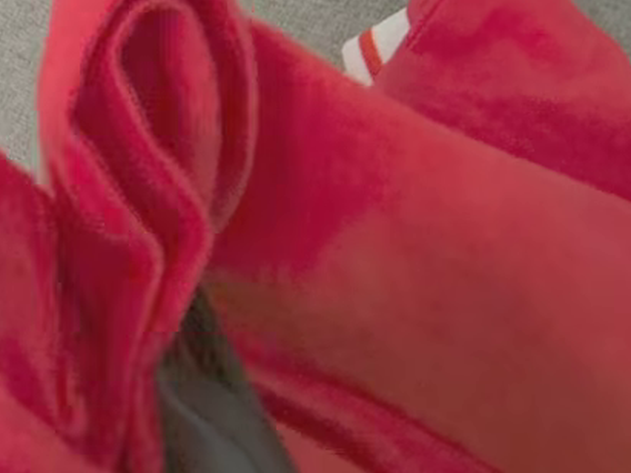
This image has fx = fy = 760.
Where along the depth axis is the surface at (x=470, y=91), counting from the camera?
It's roughly 19.1 centimeters from the lens.
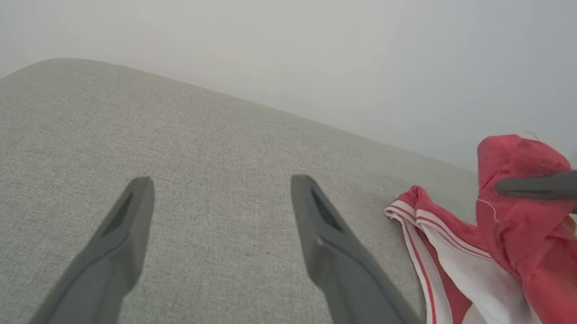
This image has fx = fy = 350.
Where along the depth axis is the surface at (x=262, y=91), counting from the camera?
It's roughly 67.5 centimeters from the lens.
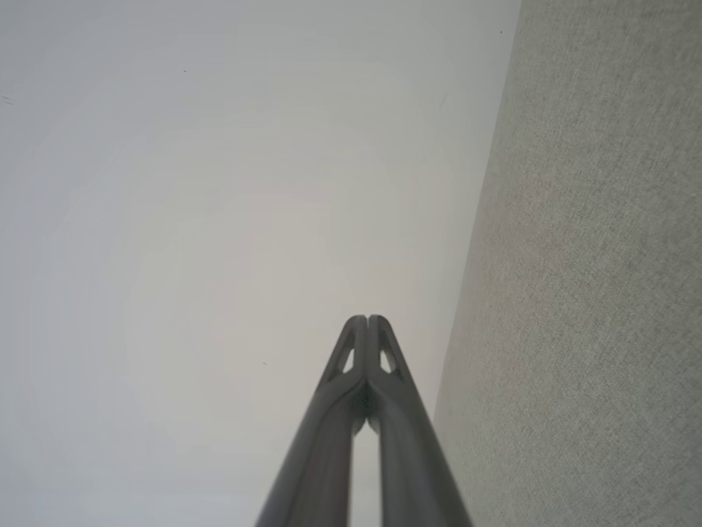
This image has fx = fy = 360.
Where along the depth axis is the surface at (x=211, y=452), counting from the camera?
It's roughly 68.9 centimeters from the lens.
